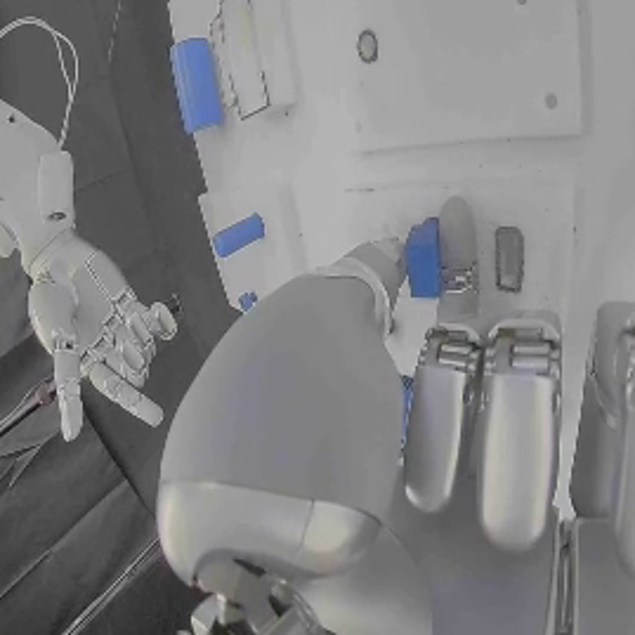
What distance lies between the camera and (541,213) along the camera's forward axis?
0.097m

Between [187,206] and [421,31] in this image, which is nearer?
[421,31]

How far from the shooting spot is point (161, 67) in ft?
1.110

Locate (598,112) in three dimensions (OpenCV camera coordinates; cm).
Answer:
(9.6, -5.8, 7.1)

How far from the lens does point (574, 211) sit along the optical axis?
0.091m

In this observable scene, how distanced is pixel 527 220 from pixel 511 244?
0.035 ft

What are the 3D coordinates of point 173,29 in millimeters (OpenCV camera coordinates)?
(-167, -236, 273)

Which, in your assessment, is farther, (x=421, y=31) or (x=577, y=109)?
(x=421, y=31)

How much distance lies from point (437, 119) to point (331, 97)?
69 millimetres

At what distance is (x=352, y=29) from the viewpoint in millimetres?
125

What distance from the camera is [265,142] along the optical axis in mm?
220

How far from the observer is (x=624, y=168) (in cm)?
7.1

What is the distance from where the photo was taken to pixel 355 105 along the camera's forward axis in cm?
14.2

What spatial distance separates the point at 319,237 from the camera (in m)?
0.214

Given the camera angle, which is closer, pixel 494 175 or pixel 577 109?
pixel 577 109

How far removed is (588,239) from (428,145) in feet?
0.257

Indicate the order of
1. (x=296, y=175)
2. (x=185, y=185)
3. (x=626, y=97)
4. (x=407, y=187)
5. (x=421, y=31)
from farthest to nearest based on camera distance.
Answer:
(x=185, y=185), (x=296, y=175), (x=407, y=187), (x=421, y=31), (x=626, y=97)

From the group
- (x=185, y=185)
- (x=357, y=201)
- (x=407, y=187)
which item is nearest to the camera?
(x=407, y=187)

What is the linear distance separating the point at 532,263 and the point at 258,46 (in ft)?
0.574

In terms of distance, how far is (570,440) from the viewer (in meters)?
0.130

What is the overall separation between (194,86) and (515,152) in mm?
236

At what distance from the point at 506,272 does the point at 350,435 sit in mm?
98

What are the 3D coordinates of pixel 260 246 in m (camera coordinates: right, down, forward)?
(-0.046, -0.045, 0.254)
